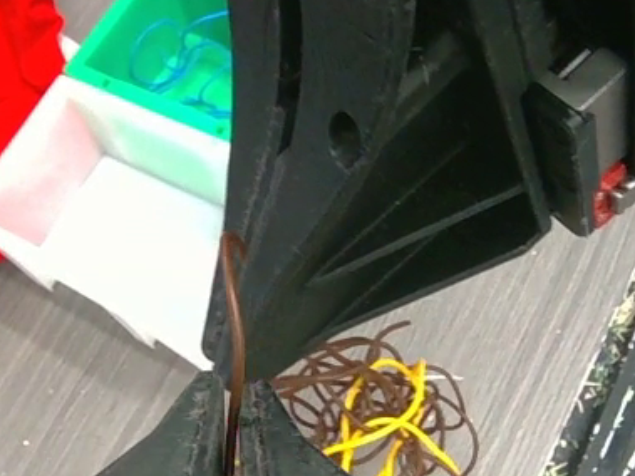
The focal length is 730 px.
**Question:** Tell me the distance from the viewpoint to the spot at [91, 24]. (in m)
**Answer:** About 0.592 m

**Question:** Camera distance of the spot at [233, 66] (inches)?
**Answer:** About 5.3 in

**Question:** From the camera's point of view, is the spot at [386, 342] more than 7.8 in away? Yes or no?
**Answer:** Yes

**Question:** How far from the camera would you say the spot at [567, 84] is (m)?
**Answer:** About 0.118 m

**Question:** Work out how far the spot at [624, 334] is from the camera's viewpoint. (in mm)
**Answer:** About 445 mm

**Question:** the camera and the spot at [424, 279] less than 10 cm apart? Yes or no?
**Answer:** No

